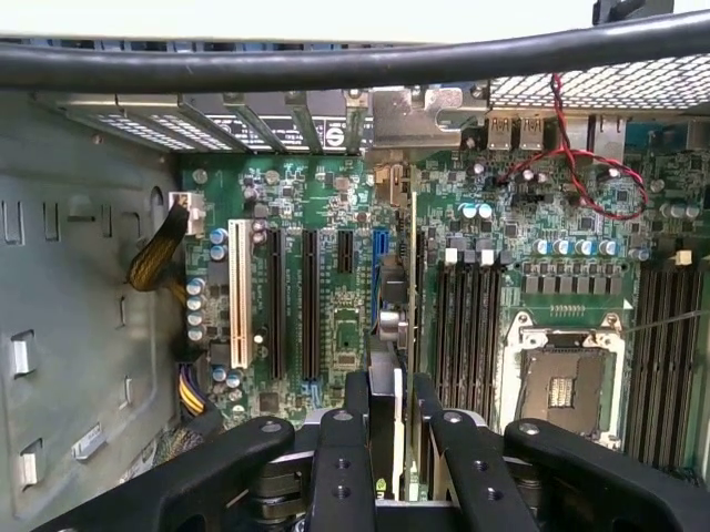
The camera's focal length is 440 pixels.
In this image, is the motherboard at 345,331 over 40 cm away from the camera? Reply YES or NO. NO.
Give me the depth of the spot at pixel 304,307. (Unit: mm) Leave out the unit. 260
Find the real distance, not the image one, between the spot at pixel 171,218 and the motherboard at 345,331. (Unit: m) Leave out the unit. 0.119
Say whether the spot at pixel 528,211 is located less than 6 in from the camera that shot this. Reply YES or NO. NO.
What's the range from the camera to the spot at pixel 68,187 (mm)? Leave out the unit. 162
